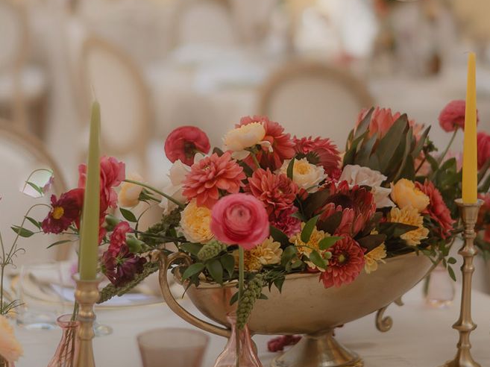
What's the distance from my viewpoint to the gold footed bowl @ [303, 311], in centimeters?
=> In this image, the depth of the gold footed bowl @ [303, 311] is roughly 182.2 cm.
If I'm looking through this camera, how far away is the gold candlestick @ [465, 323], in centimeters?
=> Relative to the camera, the gold candlestick @ [465, 323] sits at a depth of 189.8 cm.
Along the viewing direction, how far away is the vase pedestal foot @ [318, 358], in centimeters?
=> From the viewpoint of this photo, the vase pedestal foot @ [318, 358] is 190.7 cm away.
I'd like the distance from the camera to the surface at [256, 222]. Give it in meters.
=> The surface at [256, 222] is at a depth of 1.617 m.
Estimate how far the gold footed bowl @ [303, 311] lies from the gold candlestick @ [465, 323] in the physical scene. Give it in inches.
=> A string stretched from the gold candlestick @ [465, 323] to the gold footed bowl @ [303, 311] would measure 8.8 in.
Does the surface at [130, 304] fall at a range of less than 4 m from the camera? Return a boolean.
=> True
